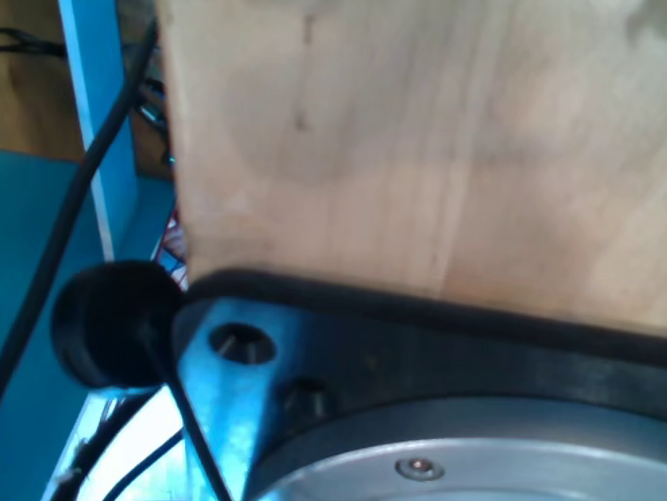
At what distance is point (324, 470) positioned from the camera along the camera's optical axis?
15.3 centimetres

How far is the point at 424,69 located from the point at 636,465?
0.253 ft

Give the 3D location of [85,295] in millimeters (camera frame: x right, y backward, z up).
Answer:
(-45, -150, -8)

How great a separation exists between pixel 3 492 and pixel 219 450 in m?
0.907

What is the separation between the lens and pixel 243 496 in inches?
7.02

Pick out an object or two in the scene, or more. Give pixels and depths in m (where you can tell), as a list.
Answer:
- wooden board (469, 103): 0.108 m
- metal ring (508, 494)

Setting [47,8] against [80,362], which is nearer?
[80,362]

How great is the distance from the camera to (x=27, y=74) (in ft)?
3.597

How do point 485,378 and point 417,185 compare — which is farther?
point 485,378

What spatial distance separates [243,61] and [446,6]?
2.8 centimetres

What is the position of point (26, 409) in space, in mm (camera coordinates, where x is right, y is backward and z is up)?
(-377, -1027, -196)

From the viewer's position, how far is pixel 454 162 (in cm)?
11.6

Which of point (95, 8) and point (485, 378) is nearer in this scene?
point (485, 378)

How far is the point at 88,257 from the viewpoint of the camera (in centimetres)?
114.1

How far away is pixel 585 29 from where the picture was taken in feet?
0.323

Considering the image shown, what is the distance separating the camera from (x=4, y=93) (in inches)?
44.42

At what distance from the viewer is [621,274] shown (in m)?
0.126
